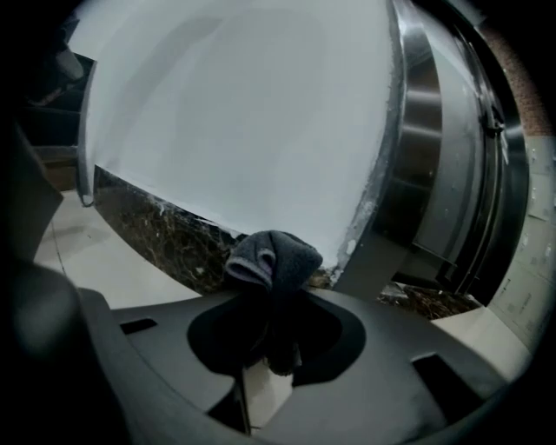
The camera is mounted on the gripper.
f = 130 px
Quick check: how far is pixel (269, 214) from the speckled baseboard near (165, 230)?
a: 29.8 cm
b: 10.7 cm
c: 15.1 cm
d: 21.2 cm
c

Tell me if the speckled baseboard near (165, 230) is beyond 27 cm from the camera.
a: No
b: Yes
a

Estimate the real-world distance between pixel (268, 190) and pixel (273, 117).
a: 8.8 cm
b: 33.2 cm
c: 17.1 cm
a

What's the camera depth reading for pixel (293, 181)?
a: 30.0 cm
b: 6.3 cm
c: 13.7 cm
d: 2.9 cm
c

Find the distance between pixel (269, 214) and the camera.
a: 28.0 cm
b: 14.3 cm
b

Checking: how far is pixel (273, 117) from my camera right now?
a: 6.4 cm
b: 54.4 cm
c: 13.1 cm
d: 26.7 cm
c

